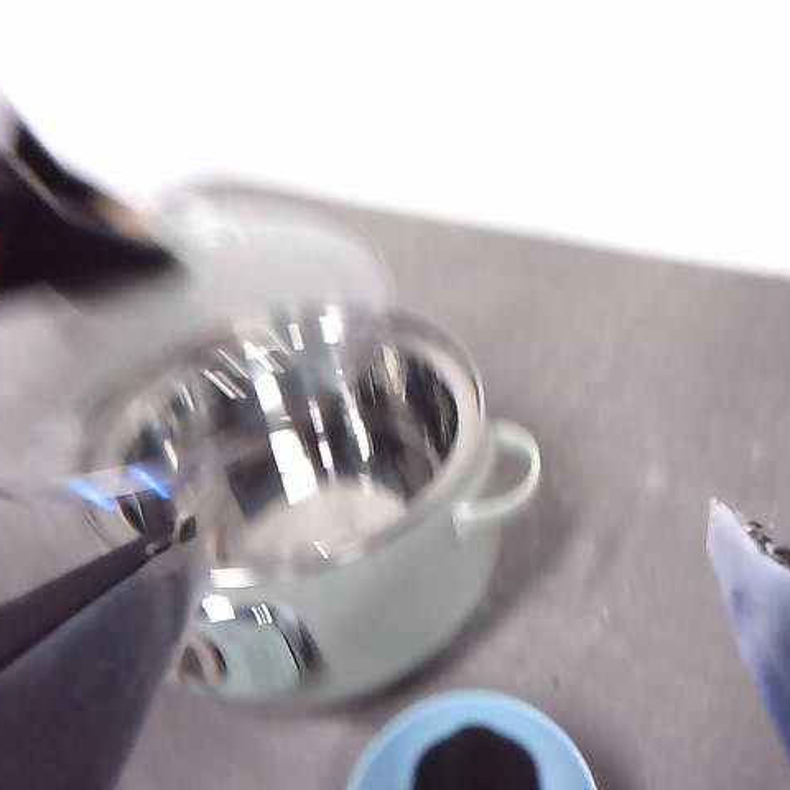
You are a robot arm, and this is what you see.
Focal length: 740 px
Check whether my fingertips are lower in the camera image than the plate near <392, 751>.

no

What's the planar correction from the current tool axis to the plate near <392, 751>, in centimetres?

3.5 to the left, 22.9 down

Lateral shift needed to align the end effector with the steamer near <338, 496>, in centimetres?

9.3 to the left

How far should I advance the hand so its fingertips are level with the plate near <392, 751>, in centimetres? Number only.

16.7

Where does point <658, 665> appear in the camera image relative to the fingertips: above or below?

below

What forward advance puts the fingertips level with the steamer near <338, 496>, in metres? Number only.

0.370

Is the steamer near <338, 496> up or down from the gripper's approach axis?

down

